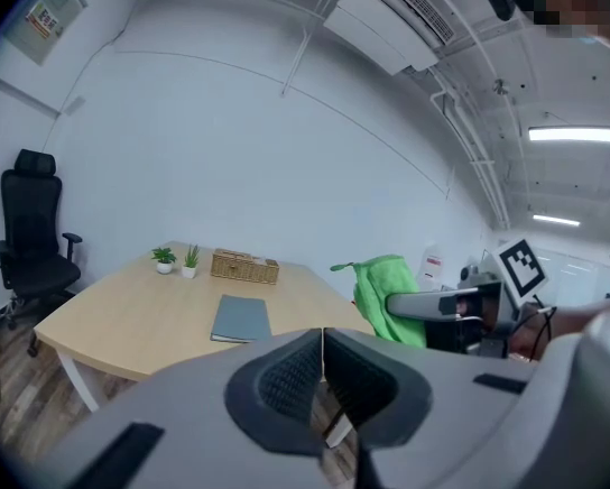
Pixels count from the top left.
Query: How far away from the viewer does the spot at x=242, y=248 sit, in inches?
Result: 48.1
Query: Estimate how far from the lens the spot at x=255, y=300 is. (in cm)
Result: 57.3
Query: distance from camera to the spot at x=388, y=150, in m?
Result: 1.526
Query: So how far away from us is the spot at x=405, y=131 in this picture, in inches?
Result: 61.8
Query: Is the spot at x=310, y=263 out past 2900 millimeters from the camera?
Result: nope
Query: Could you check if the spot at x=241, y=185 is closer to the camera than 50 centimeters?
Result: nope
